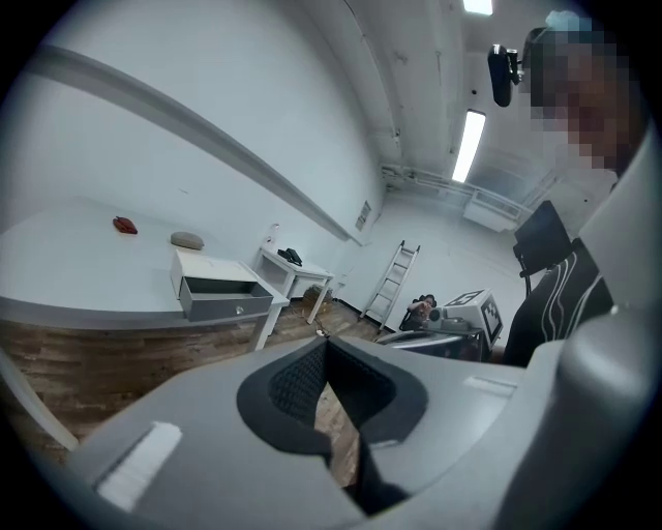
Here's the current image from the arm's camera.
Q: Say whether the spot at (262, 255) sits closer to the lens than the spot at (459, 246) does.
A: Yep
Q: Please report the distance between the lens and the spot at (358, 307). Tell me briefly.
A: The depth is 3.51 m.
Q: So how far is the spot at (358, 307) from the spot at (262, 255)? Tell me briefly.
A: Straight line: 2.59 m.
